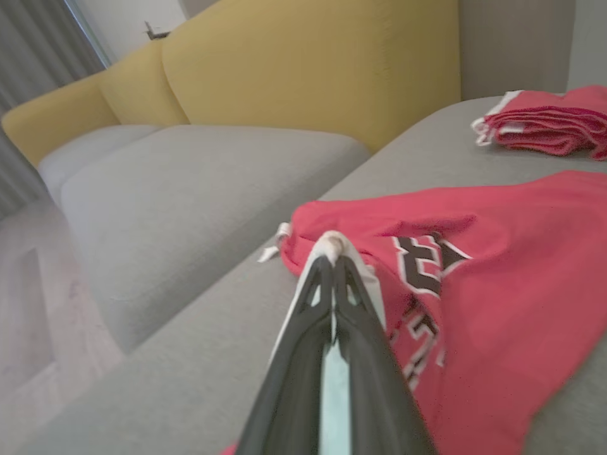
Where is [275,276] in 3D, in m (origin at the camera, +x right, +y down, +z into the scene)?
(-0.025, 0.047, 0.295)

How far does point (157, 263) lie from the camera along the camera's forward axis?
46.9 centimetres

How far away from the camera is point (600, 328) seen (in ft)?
0.494

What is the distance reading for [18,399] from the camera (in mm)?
843

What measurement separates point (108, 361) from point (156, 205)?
52.9cm

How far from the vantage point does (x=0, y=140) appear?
2574 mm

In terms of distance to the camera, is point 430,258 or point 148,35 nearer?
point 430,258

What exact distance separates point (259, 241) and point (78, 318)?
0.918 meters

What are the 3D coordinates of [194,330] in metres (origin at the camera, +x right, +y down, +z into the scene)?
(-0.095, 0.091, 0.276)

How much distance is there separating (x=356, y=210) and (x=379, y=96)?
43.1 centimetres

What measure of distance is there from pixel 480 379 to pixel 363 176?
303 mm

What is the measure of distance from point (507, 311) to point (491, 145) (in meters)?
0.263

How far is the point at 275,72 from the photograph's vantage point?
0.818 m

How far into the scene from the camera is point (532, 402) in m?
0.136

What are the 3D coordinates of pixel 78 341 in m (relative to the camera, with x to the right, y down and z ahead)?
(-0.681, 0.346, 0.960)

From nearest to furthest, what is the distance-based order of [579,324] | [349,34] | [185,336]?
[579,324], [185,336], [349,34]

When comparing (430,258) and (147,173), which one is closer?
(430,258)

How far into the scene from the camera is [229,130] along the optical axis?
0.951 meters

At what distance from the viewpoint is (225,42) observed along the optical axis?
36.15 inches

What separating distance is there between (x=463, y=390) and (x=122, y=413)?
0.238m

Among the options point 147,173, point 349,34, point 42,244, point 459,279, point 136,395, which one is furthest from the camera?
point 42,244

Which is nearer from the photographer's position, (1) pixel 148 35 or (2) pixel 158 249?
(2) pixel 158 249

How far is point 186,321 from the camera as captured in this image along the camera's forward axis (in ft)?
0.961
